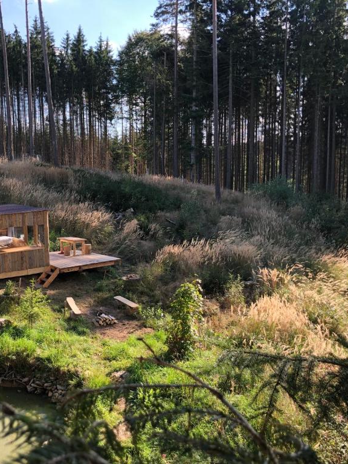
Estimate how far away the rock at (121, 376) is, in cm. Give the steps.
Endpoints: (111, 378), (129, 373)
Actual size ≈ 28.3 cm
Size in pixels = √((129 - 111)² + (378 - 373)²) = 19 px
Focal length ≈ 400 px
Distance from the camera = focal length · actual size / size in pixels = 400 · 28.3 / 19 = 595.8 cm
